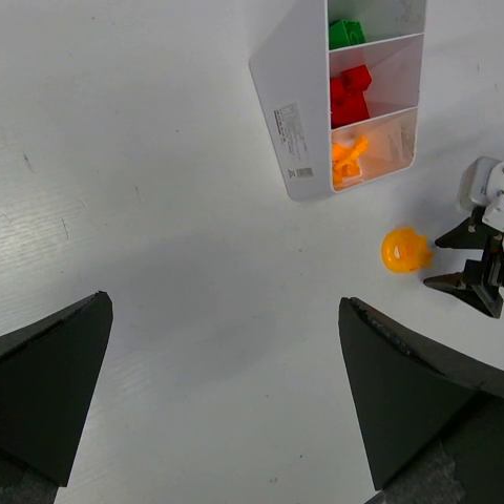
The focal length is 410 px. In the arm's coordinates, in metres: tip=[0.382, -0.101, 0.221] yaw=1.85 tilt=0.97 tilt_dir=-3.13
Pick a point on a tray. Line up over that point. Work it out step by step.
Tray: pixel (286, 116)
Spot straight below the gripper: (144, 283)
Gap right in the image ~ 0.112 m
Gap up in the image ~ 0.146 m
Image right, in the arm's axes = (cos(yaw), sin(yaw)) = (cos(1.85), sin(1.85)) = (-0.276, 0.961)
Image up, in the arm's axes = (-sin(yaw), cos(yaw)) = (-0.961, -0.276)
Move = gap right * image right + gap up * image up = 0.112 * (-0.276, 0.961) + 0.146 * (-0.961, -0.276) = (-0.171, 0.067) m
Target = tip + move = (0.382, -0.101) + (-0.171, 0.067) = (0.211, -0.034) m
Length of the move = sqrt((-0.171)**2 + 0.067**2) = 0.184 m
Lined up before moving (within 0.02 m)? 0.184 >= 0.02, so no
